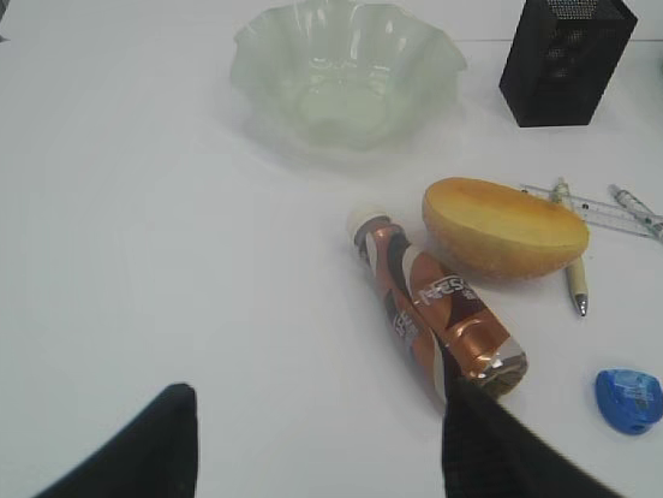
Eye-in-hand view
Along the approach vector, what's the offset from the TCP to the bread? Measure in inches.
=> 11.6 inches
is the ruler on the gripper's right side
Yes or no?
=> yes
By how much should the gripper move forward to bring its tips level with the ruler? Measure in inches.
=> 14.8 inches
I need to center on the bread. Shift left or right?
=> right
